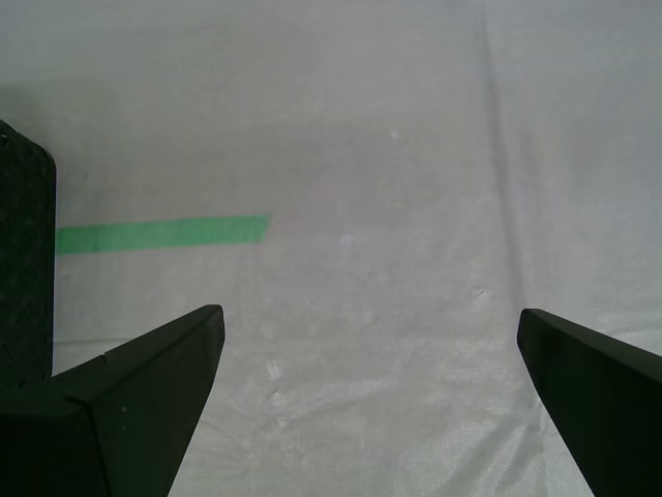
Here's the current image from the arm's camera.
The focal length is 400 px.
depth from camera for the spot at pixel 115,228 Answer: 27.4 cm
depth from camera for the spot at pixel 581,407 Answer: 8.3 cm
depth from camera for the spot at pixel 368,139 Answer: 28.4 cm
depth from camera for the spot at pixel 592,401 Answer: 8.0 cm
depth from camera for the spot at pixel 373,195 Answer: 27.8 cm
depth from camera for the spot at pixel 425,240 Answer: 27.4 cm
